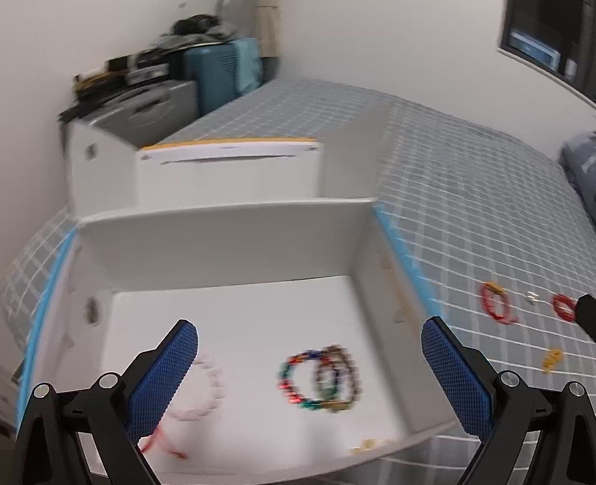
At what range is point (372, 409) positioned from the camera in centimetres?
24.1

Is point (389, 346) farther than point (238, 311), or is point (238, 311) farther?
point (238, 311)

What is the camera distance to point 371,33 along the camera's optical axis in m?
0.920

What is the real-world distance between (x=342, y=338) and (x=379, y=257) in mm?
101

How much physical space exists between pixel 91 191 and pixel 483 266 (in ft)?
1.992

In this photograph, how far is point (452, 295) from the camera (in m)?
0.358

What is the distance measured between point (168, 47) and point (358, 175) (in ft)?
2.943

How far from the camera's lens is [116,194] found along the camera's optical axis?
347 mm

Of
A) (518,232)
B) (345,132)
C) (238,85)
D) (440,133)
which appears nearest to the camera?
(345,132)

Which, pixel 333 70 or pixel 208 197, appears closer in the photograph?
pixel 208 197

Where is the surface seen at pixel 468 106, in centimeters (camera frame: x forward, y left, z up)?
(94.4, -73.6, 59.9)

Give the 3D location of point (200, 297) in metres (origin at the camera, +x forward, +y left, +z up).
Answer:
(0.326, 0.120, -0.067)

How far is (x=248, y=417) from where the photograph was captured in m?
0.229

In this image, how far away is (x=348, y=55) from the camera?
3.348ft

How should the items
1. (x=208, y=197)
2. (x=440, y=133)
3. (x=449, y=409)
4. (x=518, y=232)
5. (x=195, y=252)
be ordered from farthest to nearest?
(x=440, y=133), (x=518, y=232), (x=208, y=197), (x=195, y=252), (x=449, y=409)

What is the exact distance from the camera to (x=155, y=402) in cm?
7.1

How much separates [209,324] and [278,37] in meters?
1.235

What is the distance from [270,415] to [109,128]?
2.467 feet

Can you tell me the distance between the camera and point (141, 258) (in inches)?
11.21

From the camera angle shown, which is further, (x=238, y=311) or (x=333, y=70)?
(x=333, y=70)

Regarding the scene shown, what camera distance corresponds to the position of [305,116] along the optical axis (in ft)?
2.907

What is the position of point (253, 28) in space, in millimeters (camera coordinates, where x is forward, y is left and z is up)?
(997, 214, 980)

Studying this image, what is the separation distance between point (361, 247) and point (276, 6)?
1214 mm
